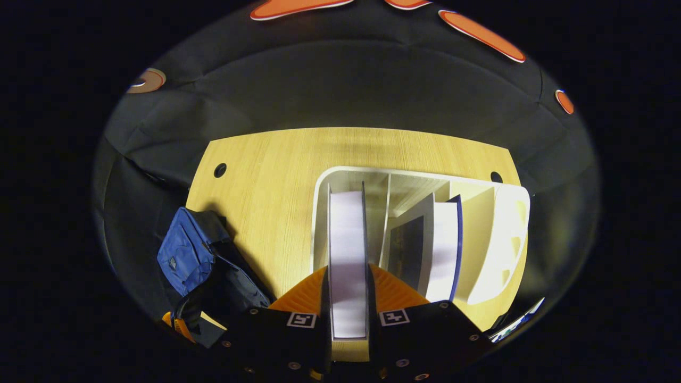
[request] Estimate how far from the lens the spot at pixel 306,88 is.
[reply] About 25.1 cm
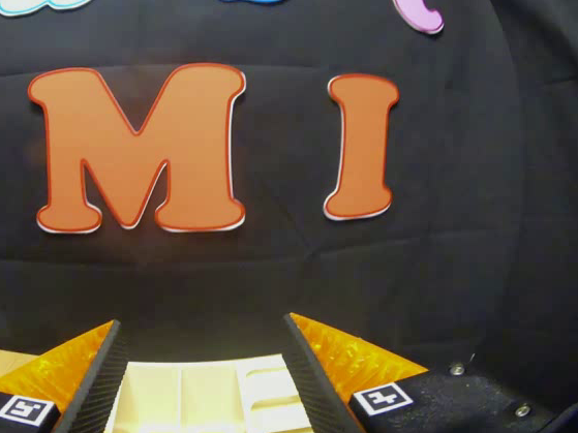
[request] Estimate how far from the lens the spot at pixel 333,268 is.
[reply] About 62.2 cm
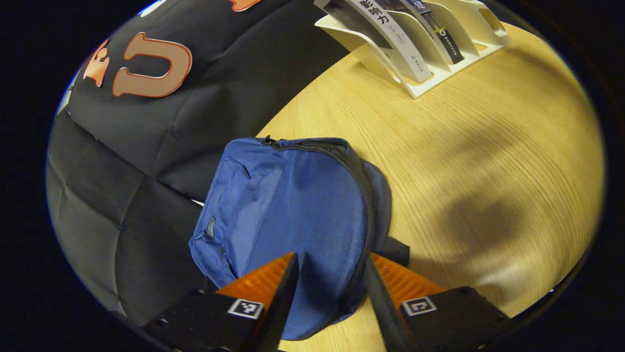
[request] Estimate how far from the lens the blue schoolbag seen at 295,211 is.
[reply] About 18.8 cm
